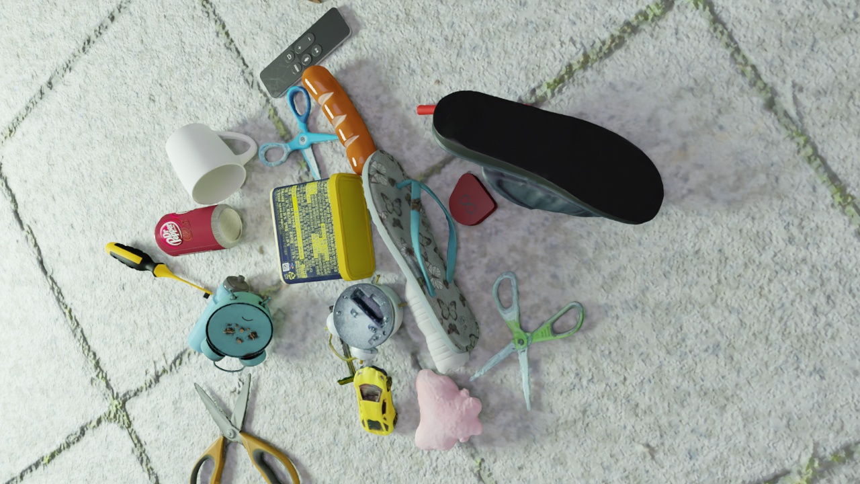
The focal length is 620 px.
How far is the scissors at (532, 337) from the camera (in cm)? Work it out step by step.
Edges: (580, 302), (526, 407)
True span parallel to the image plane: about 14.3 cm
Apparent span = sqrt((580 - 526)^2 + (407 - 302)^2) = 118 px
Distance from the camera = focal length * true span / apparent span = 620 * 14.3 / 118 = 75.1 cm
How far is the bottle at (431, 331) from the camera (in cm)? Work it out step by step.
Edges: (405, 286), (467, 361)
True span parallel to the image plane: about 12.2 cm
Apparent span = sqrt((467 - 405)^2 + (361 - 286)^2) = 97 px
Distance from the camera = focal length * true span / apparent span = 620 * 12.2 / 97 = 78.0 cm
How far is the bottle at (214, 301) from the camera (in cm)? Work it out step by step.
Edges: (243, 276), (189, 346)
True span parallel to the image plane: about 12.7 cm
Apparent span = sqrt((243 - 189)^2 + (346 - 276)^2) = 88 px
Distance from the camera = focal length * true span / apparent span = 620 * 12.7 / 88 = 89.5 cm
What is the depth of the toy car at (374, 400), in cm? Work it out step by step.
Edges: (370, 366), (381, 435)
True span parallel to the image plane: about 9.1 cm
Apparent span = sqrt((381 - 370)^2 + (435 - 366)^2) = 70 px
Distance from the camera = focal length * true span / apparent span = 620 * 9.1 / 70 = 80.6 cm
